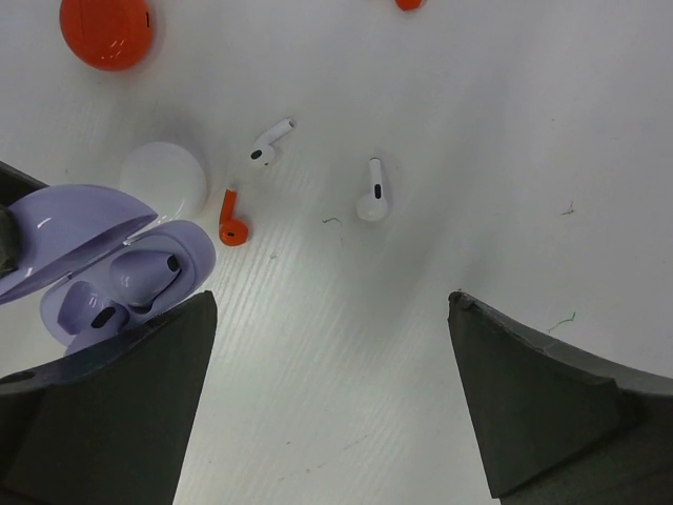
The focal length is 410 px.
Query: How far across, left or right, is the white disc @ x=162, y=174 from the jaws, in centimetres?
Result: Best guess: 9.2 centimetres to the left.
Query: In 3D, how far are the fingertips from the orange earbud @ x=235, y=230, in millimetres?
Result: It's 99 millimetres.
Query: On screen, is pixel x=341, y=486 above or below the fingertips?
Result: Pixel x=341, y=486 appears below the fingertips in the 2D image.
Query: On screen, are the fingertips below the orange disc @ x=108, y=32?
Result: Yes.
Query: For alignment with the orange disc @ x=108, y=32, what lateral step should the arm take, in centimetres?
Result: Just about 11.9 centimetres to the left.
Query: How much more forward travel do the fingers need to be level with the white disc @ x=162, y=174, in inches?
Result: Still 3.6 inches.
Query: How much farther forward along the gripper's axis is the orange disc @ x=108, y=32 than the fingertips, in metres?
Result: 0.148 metres more.
